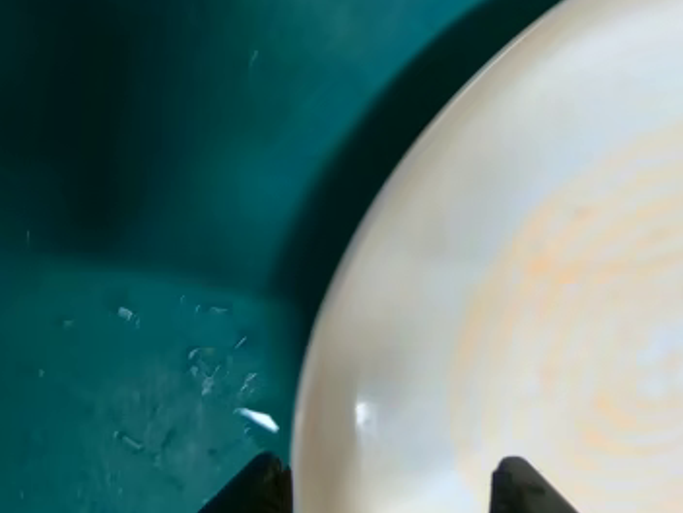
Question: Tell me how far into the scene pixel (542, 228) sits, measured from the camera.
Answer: The estimated depth of pixel (542, 228) from the camera is 0.119m.

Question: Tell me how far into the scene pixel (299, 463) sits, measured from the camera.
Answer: The estimated depth of pixel (299, 463) from the camera is 0.126m.

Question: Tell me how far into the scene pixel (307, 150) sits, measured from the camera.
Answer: The estimated depth of pixel (307, 150) from the camera is 0.105m.

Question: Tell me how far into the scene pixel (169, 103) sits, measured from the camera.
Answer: The estimated depth of pixel (169, 103) from the camera is 0.099m.

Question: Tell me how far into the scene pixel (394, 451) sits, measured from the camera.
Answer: The estimated depth of pixel (394, 451) from the camera is 0.131m.

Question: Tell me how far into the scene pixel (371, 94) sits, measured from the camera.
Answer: The estimated depth of pixel (371, 94) from the camera is 0.104m.

